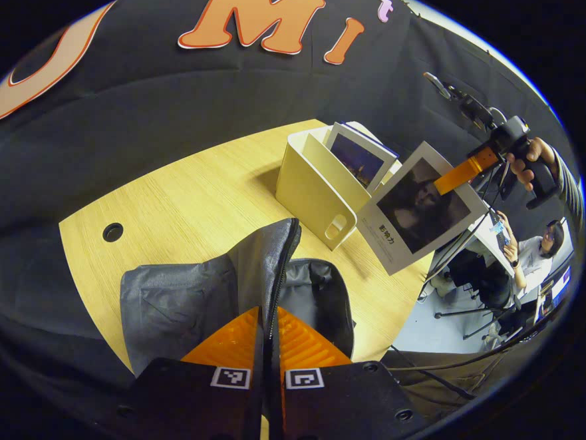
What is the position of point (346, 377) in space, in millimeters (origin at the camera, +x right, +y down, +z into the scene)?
(23, 67, 58)

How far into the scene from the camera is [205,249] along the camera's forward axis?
424mm

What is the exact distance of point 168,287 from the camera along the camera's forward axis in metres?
0.323

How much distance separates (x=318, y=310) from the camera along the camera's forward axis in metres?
0.390

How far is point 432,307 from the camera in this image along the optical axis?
4.456 ft

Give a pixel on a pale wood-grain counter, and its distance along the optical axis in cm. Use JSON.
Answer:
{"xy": [186, 195], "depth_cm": 50.2}

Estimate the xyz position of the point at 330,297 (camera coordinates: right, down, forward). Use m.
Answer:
(0.077, 0.170, 0.389)

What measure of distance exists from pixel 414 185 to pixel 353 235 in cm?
28.1

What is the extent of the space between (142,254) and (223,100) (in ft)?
1.643

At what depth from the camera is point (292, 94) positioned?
0.653 m

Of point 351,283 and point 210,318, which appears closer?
point 210,318

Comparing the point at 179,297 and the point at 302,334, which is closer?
the point at 302,334

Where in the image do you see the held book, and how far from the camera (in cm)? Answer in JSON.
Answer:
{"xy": [422, 208], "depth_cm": 31.4}

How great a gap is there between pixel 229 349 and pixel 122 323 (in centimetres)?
35.2

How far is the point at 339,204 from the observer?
1.403 feet

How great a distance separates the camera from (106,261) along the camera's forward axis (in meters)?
0.325

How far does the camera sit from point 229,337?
0.301 ft

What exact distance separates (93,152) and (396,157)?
0.684 meters

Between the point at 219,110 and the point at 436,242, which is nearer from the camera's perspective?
the point at 436,242
